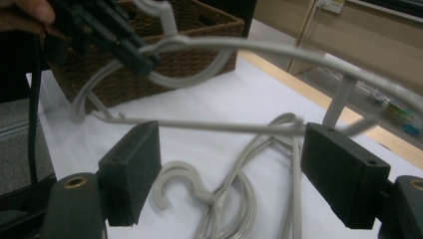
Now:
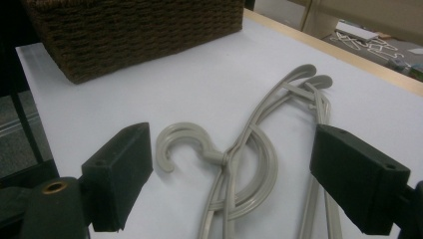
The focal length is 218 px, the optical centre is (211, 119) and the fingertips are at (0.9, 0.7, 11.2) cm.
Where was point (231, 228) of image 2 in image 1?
out of view
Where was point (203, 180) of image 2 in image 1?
[192, 217]
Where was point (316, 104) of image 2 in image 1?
[293, 151]
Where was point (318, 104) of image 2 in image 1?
[295, 150]
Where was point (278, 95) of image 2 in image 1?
[263, 138]
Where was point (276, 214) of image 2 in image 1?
out of view
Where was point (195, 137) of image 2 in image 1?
[187, 177]
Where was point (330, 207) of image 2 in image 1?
out of view
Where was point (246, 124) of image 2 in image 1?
[233, 167]
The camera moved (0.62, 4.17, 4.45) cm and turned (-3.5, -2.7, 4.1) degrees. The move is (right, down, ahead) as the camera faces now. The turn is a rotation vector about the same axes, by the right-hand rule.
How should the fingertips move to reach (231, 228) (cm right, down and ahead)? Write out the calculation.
Same point in image 1: out of view, so can't triangulate
Depth ~ 20.3 cm
Right of the camera ~ 1.9 cm
Down from the camera ~ 10.3 cm
From the fingertips = (right, down, depth) - fingertips = (1.9, 10.3, 20.3) - (0.9, 0.7, 11.2) = (1.0, 9.6, 9.1) cm
Between the fingers? no
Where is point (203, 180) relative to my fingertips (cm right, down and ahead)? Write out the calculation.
Same point in image 1: (192, 217)
Lens distortion: small
Without the rotation = (192, 217) rotated by (3.5, 2.7, -4.1) degrees = (209, 202)
Parallax in y = 202 - 180 = 22 px
Pixels from centre = 202 - 119 = 83 px
Depth = (focal length * move down - pixels from centre * move ahead) / parallax = (218 * 4.17 - 83 * 4.45) / 22 = (909.06 - 369.35) / 22 = 539.71 / 22 = 24.5 cm
Right of the camera = (x - centre x) * depth / focal length = (203 - 211) * 24.5 / 218 = -0.9 cm
Down from the camera = (y - centre y) * depth / focal length = (180 - 119) * 24.5 / 218 = 6.9 cm
From the fingertips = (right, down, depth) - fingertips = (-0.9, 6.9, 24.5) - (0.9, 0.7, 11.2) = (-1.8, 6.2, 13.3) cm
Between the fingers? no
